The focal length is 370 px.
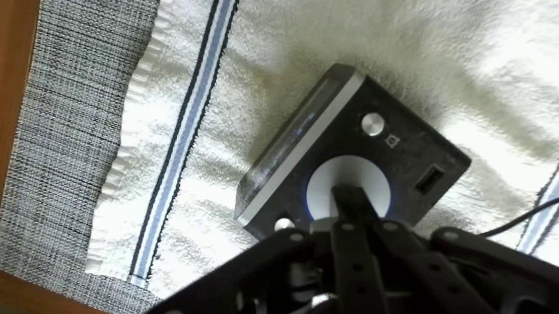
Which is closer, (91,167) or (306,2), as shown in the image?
(306,2)

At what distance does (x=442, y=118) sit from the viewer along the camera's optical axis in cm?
22.2

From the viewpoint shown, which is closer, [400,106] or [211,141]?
[400,106]

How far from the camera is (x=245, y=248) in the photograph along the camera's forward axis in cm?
24.7

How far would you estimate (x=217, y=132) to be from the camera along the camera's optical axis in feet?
0.813

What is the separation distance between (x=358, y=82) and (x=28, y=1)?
243mm

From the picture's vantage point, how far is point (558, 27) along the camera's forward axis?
0.208 m

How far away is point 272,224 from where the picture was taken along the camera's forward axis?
7.13 inches

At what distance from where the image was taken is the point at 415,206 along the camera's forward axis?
17.1 centimetres

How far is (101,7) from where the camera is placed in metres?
0.255

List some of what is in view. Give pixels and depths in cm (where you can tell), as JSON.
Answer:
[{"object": "clock", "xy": [411, 139], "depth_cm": 16.8}, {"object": "black cord", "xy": [540, 208]}, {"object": "large round silver button", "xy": [322, 189], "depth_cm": 17.3}]

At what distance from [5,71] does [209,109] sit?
0.157 metres

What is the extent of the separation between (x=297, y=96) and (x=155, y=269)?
0.160 metres

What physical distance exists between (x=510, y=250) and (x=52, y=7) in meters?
0.303

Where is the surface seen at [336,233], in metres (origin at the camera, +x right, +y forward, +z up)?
(0.019, 0.123, -0.026)

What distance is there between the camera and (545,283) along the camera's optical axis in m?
0.096

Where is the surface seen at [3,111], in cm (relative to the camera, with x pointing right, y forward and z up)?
(-20.4, 27.6, 3.4)

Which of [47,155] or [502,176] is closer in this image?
[502,176]
